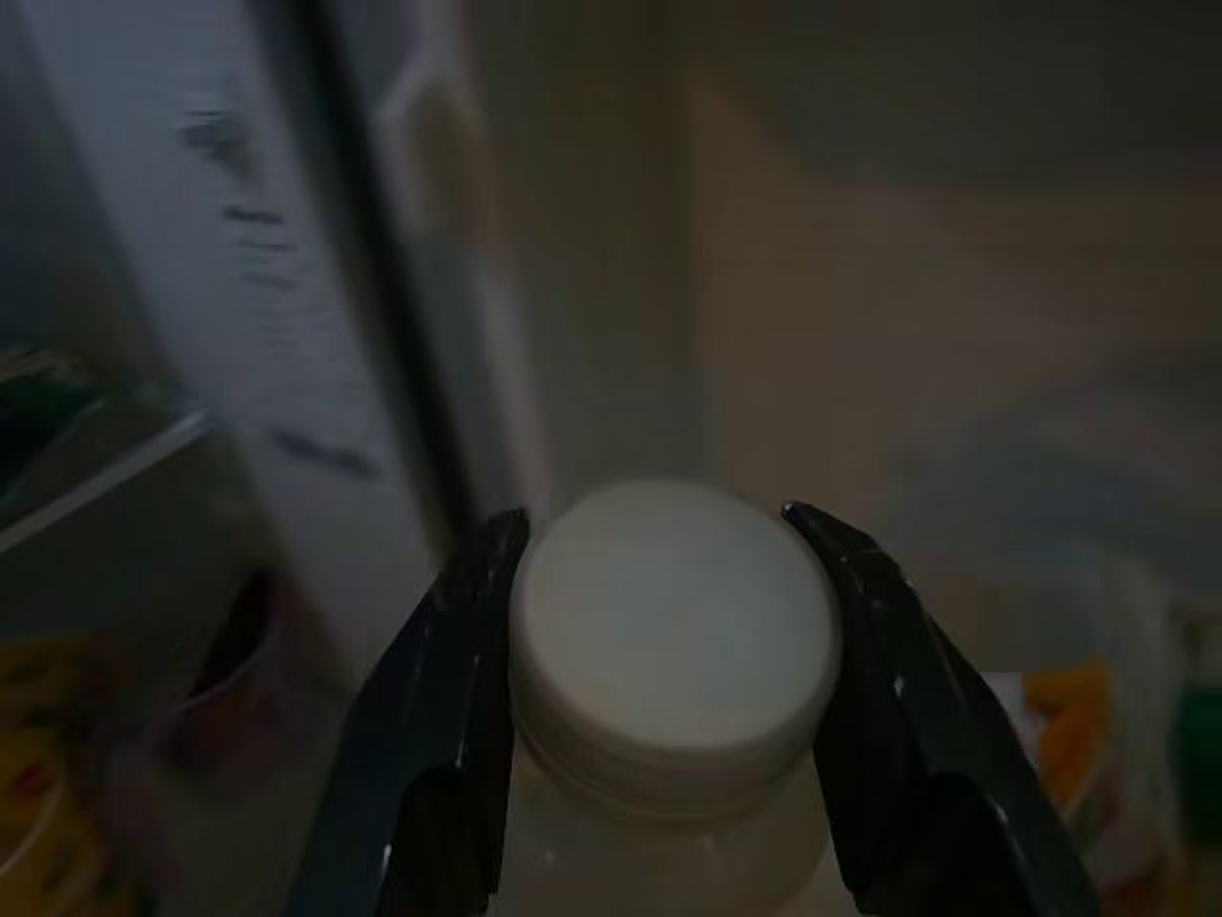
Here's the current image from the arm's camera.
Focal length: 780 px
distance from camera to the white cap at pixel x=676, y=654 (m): 0.08
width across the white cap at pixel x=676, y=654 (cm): 3
